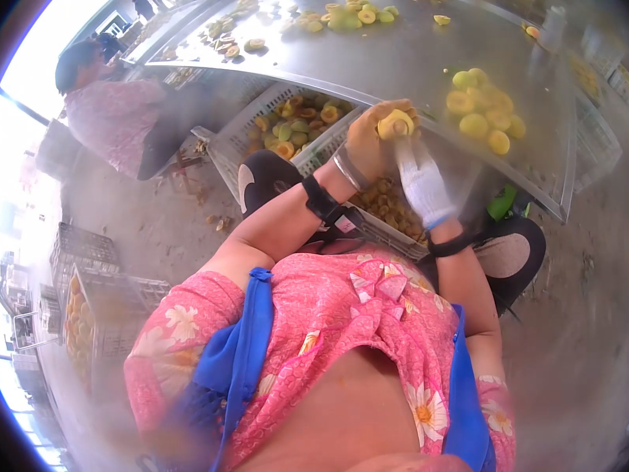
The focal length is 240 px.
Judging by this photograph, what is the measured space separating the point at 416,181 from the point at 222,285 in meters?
0.28

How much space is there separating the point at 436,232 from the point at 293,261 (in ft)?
0.67

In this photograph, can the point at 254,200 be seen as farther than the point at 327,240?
Yes

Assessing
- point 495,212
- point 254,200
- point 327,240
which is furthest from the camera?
point 495,212

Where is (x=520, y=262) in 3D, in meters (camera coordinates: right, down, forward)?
(0.335, 0.045, 0.285)

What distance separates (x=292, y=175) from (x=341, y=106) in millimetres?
434

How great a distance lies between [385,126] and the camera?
0.33 metres

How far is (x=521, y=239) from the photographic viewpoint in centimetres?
28.9

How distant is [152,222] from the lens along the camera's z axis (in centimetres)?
111.5

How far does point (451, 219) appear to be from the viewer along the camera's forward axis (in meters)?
0.31

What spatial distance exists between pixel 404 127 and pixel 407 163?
0.07 meters

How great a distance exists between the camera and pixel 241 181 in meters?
0.50

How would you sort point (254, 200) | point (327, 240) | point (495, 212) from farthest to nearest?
point (495, 212) → point (254, 200) → point (327, 240)

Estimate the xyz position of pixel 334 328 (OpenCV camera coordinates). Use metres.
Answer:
(0.016, 0.080, 0.197)

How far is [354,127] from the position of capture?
1.048ft

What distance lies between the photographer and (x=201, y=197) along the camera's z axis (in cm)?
105.2

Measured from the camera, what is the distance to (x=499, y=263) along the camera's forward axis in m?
0.31

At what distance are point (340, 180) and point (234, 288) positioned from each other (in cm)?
21.4

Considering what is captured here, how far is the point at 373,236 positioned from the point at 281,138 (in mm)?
445

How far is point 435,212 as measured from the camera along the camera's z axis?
1.013 feet

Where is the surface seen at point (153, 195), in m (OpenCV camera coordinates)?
(-0.949, -0.232, 1.166)

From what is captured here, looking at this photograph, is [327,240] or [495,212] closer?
[327,240]
